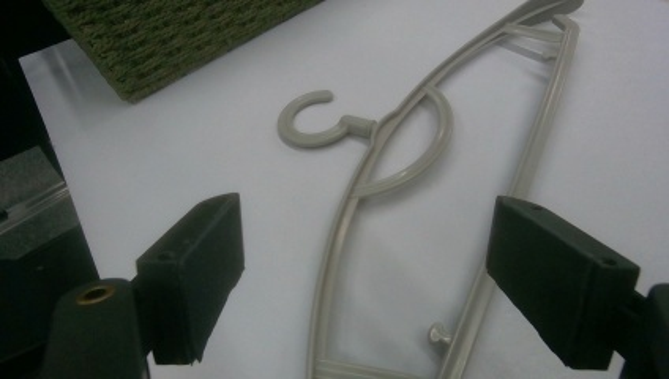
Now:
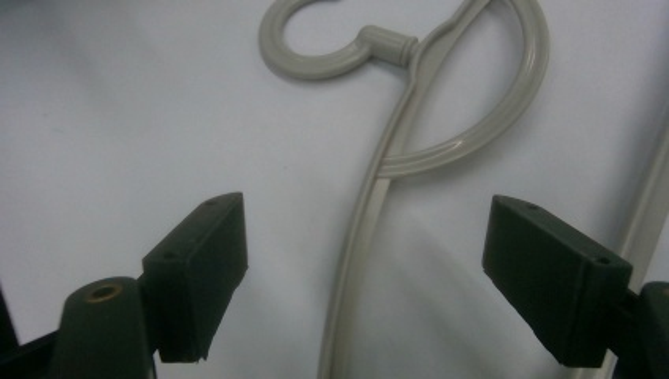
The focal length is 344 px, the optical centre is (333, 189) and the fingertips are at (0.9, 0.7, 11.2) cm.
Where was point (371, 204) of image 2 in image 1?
[345, 215]
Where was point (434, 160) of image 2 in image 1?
[388, 184]
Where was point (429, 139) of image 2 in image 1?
[385, 176]
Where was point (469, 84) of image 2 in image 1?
[409, 146]
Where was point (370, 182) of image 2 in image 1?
[345, 200]
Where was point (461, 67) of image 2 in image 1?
[404, 137]
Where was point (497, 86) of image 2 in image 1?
[427, 147]
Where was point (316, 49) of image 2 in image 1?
[313, 129]
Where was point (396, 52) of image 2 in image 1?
[363, 129]
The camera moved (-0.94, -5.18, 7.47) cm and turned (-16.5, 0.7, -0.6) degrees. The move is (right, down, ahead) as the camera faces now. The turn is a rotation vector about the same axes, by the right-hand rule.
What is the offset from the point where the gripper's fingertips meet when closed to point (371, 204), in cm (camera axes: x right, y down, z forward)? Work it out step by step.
Same point in image 1: (345, 215)
Lens distortion: small
With the camera's turn undone = (345, 215) rotated by (16.5, -0.7, 0.6) degrees = (341, 115)
Shift in y = 115 - 204 = -89 px
Pixels from centre = 115 - 189 = -74 px
Depth = (focal length · move down - pixels from centre · move ahead) / shift = (344 · (-5.18) - (-74) · 7.47) / (-89) = (-1781.92 - (-552.78)) / (-89) = -1229.14 / (-89) = 13.8 cm
Right of the camera = (x - centre x) · depth / focal length = (371 - 333) · 13.8 / 344 = 1.5 cm
Down from the camera = (y - centre y) · depth / focal length = (204 - 189) · 13.8 / 344 = 0.6 cm
From the fingertips = (right, down, depth) - fingertips = (1.5, 0.6, 13.8) - (0.9, 0.7, 11.2) = (0.6, -0.1, 2.6) cm
Would the fingertips close on that exact spot? no
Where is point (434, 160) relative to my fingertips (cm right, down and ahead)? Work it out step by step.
Same point in image 1: (388, 184)
Lens distortion: small
With the camera's turn undone = (388, 184) rotated by (16.5, -0.7, 0.6) degrees = (387, 82)
Shift in y = 82 - 160 = -78 px
Pixels from centre = 82 - 189 = -107 px
Depth = (focal length · move down - pixels from centre · move ahead) / shift = (344 · (-5.18) - (-107) · 7.47) / (-78) = (-1781.92 - (-799.29)) / (-78) = -982.63 / (-78) = 12.6 cm
Right of the camera = (x - centre x) · depth / focal length = (434 - 333) · 12.6 / 344 = 3.7 cm
Down from the camera = (y - centre y) · depth / focal length = (160 - 189) · 12.6 / 344 = -1.1 cm
From the fingertips = (right, down, depth) - fingertips = (3.7, -1.1, 12.6) - (0.9, 0.7, 11.2) = (2.8, -1.8, 1.4) cm
Would the fingertips close on that exact spot? no
